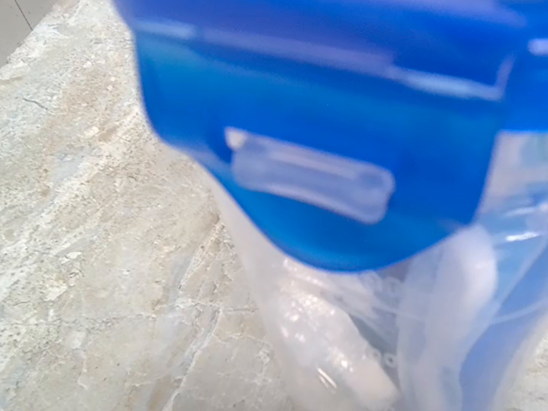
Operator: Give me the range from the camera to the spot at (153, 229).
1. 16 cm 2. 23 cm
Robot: 2
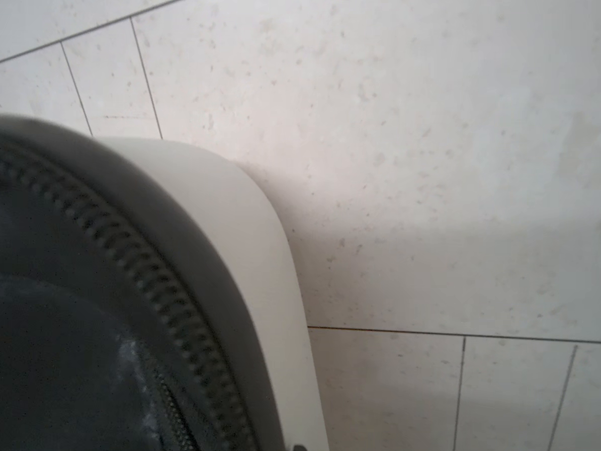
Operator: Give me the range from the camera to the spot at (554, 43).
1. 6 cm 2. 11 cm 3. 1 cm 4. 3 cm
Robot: 2
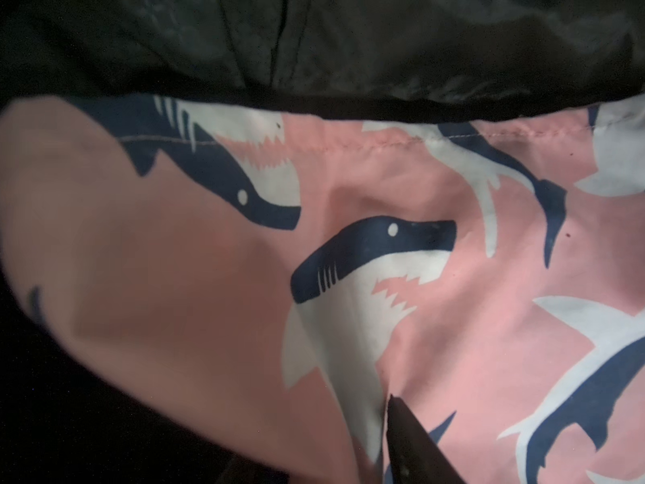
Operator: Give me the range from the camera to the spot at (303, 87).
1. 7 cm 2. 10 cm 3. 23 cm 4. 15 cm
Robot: 2
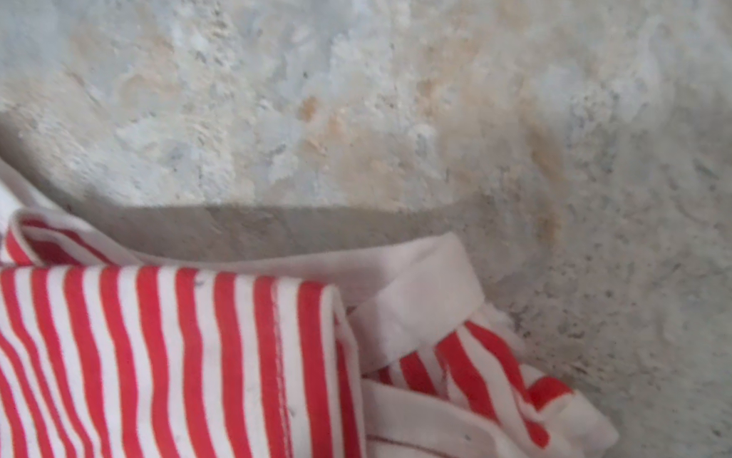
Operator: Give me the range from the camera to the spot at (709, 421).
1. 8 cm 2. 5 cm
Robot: 1
